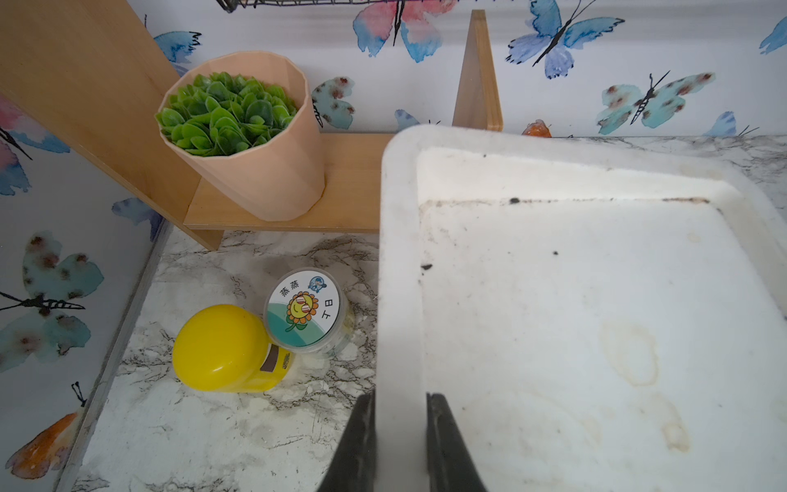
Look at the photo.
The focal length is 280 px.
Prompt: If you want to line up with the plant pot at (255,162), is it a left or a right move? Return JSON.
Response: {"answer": "left"}

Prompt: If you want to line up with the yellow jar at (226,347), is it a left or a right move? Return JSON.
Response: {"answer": "left"}

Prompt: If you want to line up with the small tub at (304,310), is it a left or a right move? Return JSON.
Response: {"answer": "left"}

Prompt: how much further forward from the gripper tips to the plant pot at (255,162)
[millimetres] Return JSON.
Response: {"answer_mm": 175}

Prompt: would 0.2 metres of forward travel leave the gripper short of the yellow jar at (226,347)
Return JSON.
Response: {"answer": false}

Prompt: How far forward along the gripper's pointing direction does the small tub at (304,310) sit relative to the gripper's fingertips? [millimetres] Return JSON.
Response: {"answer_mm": 162}

